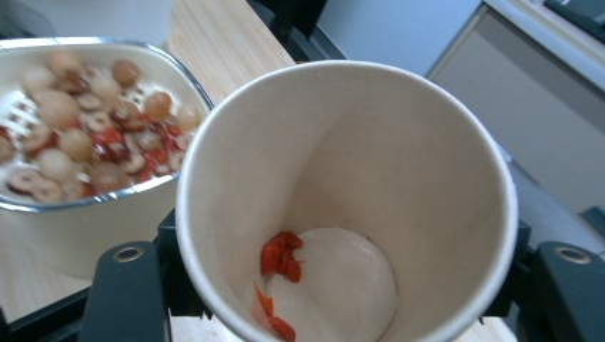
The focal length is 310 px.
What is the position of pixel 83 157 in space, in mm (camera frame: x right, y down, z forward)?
(-139, -9, 196)

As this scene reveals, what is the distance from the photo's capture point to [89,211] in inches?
6.57

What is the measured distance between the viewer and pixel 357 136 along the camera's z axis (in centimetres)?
11.5

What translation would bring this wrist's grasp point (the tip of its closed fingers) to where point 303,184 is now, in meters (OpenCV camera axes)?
(-0.008, 0.000, 0.032)

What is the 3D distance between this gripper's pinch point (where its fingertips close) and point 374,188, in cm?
3.2

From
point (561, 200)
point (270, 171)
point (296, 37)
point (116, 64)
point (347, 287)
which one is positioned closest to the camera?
point (270, 171)

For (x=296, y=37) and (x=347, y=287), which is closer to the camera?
(x=347, y=287)

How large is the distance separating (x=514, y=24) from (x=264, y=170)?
1383 millimetres

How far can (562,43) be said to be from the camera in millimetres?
992

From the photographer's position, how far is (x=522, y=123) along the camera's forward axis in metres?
1.170

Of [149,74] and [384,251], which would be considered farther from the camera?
[149,74]

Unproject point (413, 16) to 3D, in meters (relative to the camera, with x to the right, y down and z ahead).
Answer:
(0.507, -0.704, 1.402)

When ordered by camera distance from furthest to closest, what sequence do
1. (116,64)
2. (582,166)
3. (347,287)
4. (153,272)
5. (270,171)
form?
(582,166), (116,64), (347,287), (270,171), (153,272)

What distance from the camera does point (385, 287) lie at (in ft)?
0.470

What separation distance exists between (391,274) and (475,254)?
0.266 ft

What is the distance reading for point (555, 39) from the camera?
3.296ft

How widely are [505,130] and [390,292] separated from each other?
1.349 meters

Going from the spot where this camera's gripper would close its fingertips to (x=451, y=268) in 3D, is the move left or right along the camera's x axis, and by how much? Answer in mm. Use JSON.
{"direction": "right", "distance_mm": 31}

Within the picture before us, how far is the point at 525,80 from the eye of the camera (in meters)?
1.129

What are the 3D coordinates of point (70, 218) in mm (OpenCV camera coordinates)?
(-126, 26, 168)

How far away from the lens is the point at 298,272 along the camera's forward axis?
147mm

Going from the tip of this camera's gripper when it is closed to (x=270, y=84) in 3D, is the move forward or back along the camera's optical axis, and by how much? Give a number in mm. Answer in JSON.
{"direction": "back", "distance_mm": 23}

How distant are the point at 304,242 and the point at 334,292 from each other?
0.031m

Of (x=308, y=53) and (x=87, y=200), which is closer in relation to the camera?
(x=87, y=200)

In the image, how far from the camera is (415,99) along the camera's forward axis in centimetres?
9.0

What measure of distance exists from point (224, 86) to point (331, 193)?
0.355 metres

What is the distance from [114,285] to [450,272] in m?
0.078
